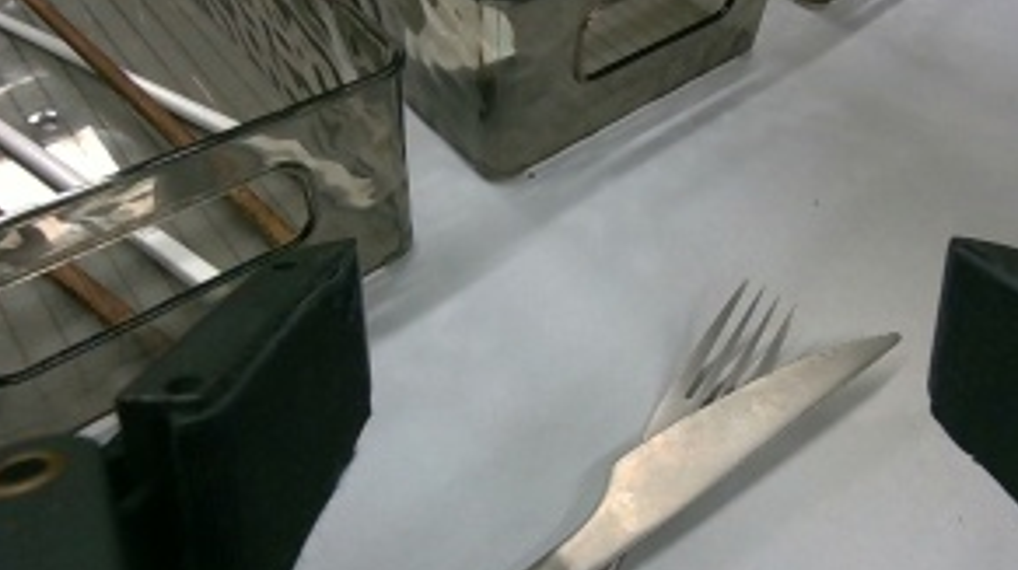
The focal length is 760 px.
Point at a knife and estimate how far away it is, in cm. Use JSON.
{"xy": [666, 473], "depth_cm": 20.0}
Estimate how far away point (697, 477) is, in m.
0.20
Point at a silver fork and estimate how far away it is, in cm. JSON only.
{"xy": [711, 375], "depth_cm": 23.0}
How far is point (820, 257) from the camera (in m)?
0.27
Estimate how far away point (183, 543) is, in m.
0.06
